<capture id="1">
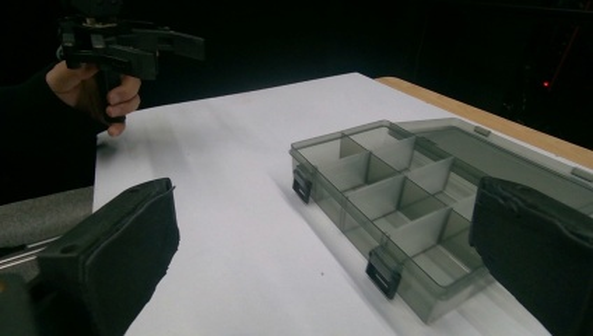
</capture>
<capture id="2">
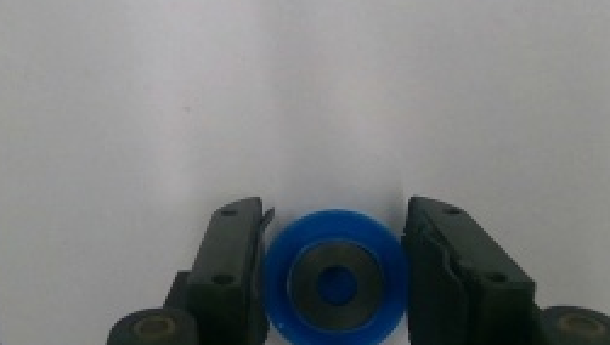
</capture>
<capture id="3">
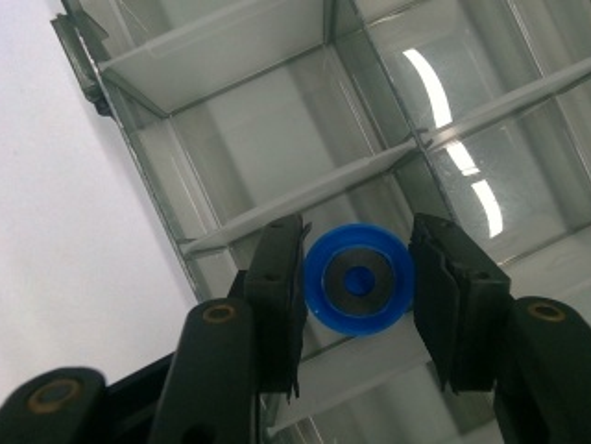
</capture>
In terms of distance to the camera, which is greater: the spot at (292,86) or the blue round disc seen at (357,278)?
The spot at (292,86).
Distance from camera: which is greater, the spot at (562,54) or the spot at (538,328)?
The spot at (562,54).
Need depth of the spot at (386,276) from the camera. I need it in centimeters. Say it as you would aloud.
Nine centimetres.
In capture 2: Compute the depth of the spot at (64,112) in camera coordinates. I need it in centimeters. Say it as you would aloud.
Eleven centimetres.
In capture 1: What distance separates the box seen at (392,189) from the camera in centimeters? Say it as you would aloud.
Twenty-seven centimetres.
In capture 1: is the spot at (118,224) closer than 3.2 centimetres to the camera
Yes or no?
No.
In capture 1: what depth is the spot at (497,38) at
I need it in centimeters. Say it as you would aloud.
One hundred eighteen centimetres.
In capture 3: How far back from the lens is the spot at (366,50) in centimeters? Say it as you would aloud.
Ten centimetres.
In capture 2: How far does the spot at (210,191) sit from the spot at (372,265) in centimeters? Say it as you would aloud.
Four centimetres.
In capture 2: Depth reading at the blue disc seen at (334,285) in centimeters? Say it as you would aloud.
Nine centimetres.
